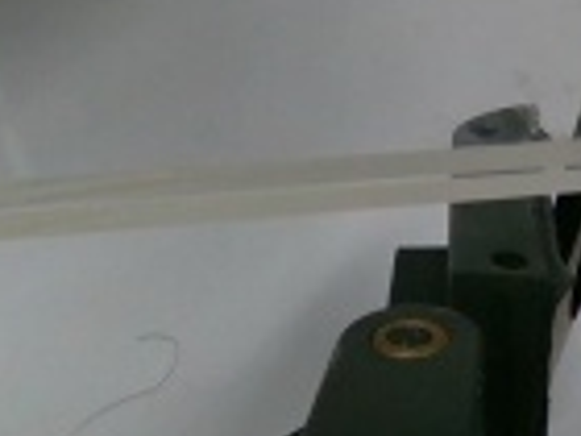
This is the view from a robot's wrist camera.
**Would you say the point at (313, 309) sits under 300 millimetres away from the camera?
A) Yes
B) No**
A

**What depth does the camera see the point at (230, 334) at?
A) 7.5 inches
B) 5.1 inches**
B

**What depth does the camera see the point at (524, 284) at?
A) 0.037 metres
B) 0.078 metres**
B

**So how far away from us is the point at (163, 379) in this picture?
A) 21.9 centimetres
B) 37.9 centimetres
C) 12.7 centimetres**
C

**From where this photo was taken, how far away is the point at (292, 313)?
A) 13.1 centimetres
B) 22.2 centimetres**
A

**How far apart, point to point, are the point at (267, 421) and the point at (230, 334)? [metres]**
0.014 metres

